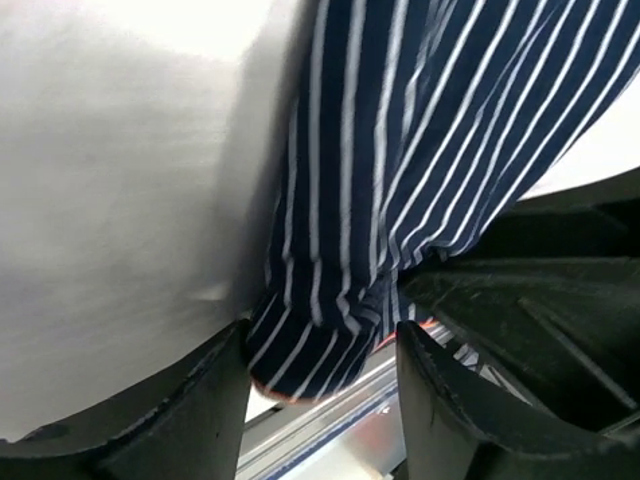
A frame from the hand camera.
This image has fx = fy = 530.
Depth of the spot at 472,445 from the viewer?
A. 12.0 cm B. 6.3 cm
B
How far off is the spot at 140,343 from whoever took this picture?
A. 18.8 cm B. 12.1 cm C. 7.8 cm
B
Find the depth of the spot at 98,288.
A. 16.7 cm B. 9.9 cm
B
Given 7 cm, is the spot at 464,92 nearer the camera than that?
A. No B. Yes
A
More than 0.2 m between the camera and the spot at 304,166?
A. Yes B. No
B
